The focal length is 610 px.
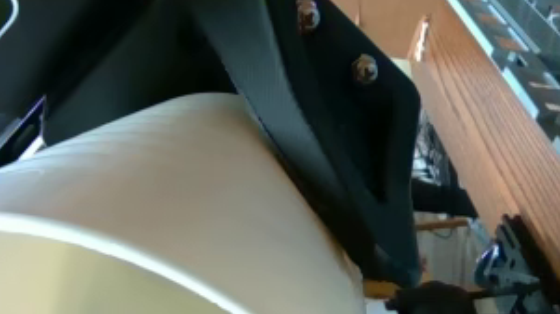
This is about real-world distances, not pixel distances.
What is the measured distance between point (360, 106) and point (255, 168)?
2.11 inches

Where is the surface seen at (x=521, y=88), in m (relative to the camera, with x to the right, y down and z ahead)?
(0.181, -0.052, 0.431)

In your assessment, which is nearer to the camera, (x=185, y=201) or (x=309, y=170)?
(x=185, y=201)

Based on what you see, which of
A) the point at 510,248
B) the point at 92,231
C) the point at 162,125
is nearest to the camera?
the point at 92,231

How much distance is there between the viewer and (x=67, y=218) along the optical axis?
6.5 cm

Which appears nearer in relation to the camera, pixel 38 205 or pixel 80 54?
pixel 38 205

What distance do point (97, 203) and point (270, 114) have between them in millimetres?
50

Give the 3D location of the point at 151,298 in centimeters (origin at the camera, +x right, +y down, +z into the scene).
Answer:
(-2.5, 2.9, 12.7)

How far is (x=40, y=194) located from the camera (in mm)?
70

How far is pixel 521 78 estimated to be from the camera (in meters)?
0.443

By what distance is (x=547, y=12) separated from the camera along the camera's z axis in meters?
0.475

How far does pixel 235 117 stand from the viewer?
12.3cm

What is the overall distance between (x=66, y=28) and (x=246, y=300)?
0.362ft

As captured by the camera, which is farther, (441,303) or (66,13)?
(441,303)

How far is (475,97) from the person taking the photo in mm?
724

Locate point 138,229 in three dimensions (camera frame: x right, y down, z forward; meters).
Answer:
(-0.014, 0.008, 0.066)

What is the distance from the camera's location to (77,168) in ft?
0.256

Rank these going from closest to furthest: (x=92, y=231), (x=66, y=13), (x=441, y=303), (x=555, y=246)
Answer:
1. (x=92, y=231)
2. (x=66, y=13)
3. (x=441, y=303)
4. (x=555, y=246)

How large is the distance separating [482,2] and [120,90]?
50.0 cm

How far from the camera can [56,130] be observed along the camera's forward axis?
15.3 centimetres

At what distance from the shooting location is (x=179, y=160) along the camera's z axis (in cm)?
8.6

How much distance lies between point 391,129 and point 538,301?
0.442 meters

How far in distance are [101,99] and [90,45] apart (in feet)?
0.049
